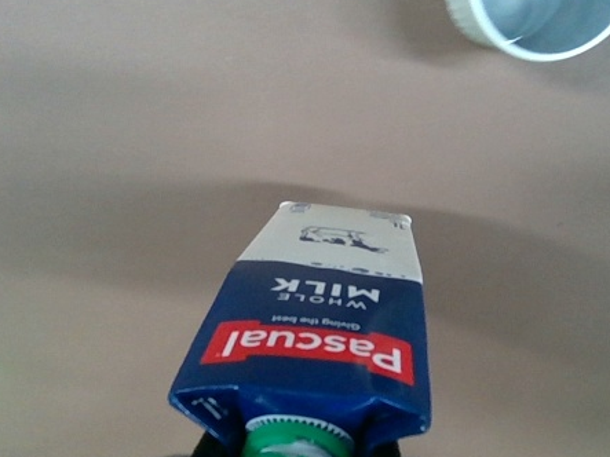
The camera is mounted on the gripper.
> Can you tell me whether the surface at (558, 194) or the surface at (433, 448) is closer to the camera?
The surface at (558, 194)
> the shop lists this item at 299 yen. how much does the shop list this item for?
it's listed at 299 yen.
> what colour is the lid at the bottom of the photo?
green with a white rim
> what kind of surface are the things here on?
they're on a plain tan or brownish surface.
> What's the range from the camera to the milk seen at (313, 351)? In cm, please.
13.7cm
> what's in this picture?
a dark blue and white carton of pascual whole milk on a plain tan surface, with part of a white cup in the top right corner.
